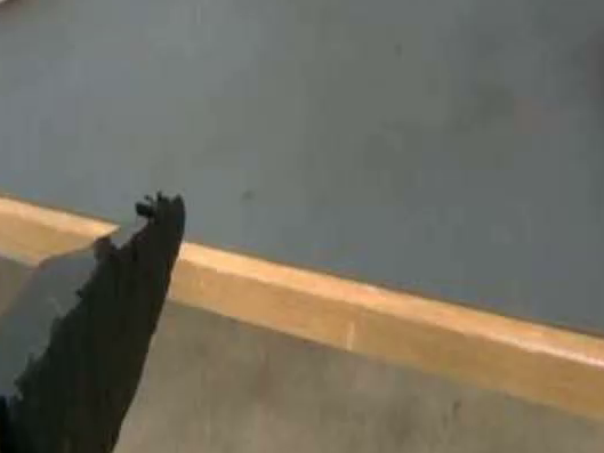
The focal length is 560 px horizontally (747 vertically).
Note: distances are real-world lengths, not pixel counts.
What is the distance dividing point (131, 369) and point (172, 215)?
3.5 cm

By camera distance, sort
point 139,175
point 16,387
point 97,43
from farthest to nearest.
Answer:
1. point 97,43
2. point 139,175
3. point 16,387

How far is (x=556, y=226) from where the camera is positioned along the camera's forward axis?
0.263 metres

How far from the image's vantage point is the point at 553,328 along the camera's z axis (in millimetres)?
227

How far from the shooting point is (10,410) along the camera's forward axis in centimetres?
8.5

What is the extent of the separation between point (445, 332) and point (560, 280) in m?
0.057

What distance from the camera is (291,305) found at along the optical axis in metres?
0.260

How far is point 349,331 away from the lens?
0.254 metres

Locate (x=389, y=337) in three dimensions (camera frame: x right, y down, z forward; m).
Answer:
(0.040, 0.037, 0.249)

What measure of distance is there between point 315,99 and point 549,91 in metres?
0.152

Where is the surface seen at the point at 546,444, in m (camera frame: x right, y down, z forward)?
(0.518, 0.348, 1.130)

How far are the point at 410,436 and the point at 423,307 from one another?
3.282 ft

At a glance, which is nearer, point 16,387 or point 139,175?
point 16,387

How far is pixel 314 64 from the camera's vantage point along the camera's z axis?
38.5 centimetres

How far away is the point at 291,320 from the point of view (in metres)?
0.263

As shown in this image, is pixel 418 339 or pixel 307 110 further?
pixel 307 110

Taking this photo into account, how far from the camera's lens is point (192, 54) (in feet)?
1.335

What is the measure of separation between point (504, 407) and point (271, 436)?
1.674 ft

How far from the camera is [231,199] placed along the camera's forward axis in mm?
300

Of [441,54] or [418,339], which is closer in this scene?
[418,339]

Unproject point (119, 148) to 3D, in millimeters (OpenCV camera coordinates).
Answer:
(-105, -34, 338)

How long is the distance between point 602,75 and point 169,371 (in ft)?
3.832

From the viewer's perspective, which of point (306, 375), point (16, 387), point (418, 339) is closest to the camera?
point (16, 387)
